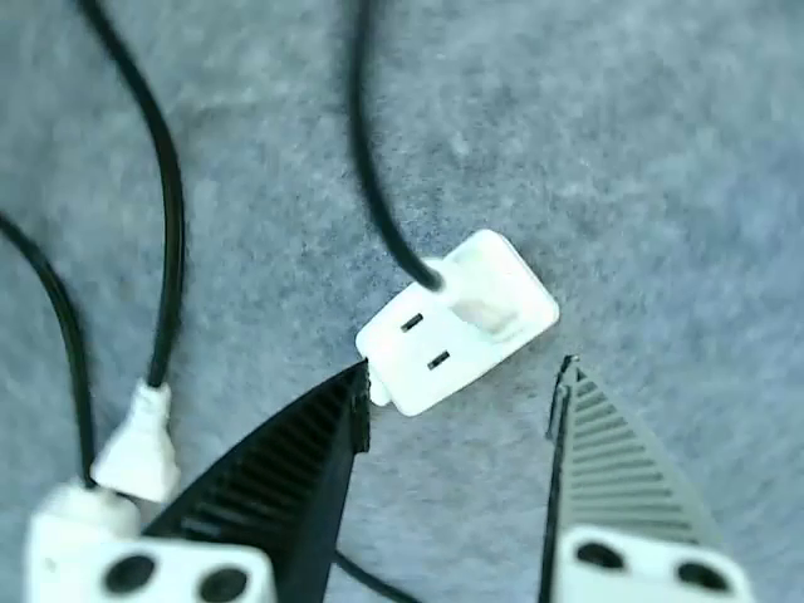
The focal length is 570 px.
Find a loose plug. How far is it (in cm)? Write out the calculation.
Pixel: (135, 451)
Opposite edges: (129, 494), (165, 384)
Apparent span = sqrt((165 - 129)^2 + (494 - 384)^2) = 116 px
Physical span: about 3.8 cm
Distance = focal length * physical span / apparent span = 570 * 3.8 / 116 = 18.7 cm
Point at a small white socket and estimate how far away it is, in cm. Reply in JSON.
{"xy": [459, 325], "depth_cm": 15.6}
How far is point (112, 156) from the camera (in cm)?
14.9
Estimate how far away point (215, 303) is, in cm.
16.6
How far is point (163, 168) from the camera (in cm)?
14.9
